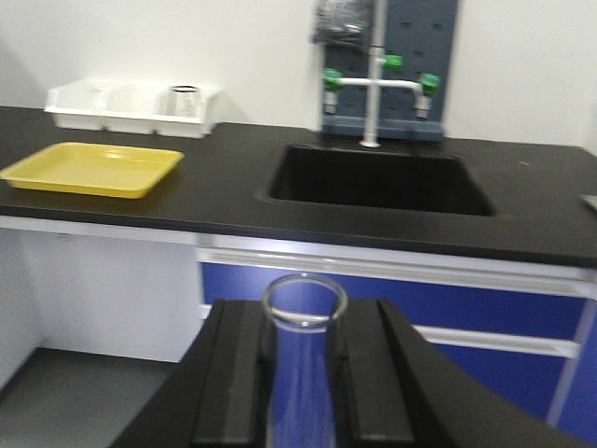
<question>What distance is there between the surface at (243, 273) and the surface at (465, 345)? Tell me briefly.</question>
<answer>Somewhere around 1.6 feet.</answer>
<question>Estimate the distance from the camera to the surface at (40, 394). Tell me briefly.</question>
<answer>About 4.6 feet from the camera.</answer>
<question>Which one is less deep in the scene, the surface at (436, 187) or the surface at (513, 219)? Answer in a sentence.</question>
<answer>The closer one is the surface at (513, 219).</answer>
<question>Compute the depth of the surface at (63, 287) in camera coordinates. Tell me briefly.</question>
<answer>Roughly 4.7 feet.</answer>
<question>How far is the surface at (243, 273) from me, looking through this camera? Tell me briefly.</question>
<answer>Somewhere near 3.2 feet.</answer>
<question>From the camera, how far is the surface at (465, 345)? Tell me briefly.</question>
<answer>Looks like 3.3 feet.</answer>
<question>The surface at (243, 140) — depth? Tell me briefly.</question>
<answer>Somewhere near 4.7 feet.</answer>
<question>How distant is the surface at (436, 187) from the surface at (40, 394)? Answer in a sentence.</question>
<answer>I'd say 4.5 feet.</answer>
